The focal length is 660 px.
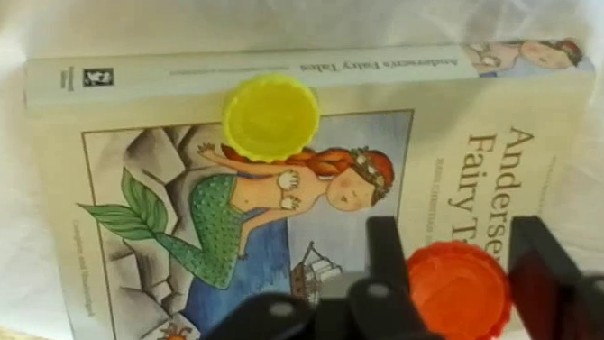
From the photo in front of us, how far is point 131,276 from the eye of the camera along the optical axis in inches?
9.55

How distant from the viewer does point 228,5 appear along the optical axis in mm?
207

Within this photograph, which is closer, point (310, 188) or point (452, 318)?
point (452, 318)

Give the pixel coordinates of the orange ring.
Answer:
(458, 298)

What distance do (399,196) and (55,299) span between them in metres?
0.162

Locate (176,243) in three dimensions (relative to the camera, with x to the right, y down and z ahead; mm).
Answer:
(-45, 26, 242)

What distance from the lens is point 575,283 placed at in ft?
0.415

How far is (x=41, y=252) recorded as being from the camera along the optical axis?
273 millimetres

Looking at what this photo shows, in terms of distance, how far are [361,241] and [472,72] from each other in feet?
0.259

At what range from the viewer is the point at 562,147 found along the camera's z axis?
0.866 ft

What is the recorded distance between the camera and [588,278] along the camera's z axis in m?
0.128

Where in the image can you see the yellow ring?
(270, 117)

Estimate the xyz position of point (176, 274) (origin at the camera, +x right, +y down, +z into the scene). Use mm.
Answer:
(-46, 39, 248)

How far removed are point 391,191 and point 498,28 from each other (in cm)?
7.3

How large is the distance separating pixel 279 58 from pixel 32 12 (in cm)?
7.5

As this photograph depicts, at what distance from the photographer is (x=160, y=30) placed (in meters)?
0.206

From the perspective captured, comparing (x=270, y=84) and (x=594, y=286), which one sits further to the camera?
(x=270, y=84)

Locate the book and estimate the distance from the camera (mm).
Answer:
[517, 105], 245 mm

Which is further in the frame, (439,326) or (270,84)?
(270,84)

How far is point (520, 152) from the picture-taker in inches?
10.25
